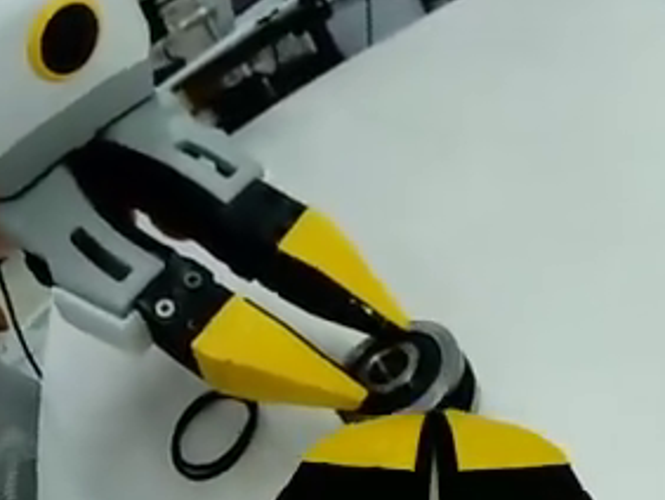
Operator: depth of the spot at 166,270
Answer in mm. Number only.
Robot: 140
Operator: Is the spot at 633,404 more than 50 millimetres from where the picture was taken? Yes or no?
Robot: yes
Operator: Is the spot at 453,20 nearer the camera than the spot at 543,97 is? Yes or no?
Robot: no
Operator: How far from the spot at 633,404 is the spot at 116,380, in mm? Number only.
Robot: 257
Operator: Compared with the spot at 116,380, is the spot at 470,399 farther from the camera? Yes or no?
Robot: no
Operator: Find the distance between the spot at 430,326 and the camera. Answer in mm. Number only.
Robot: 148
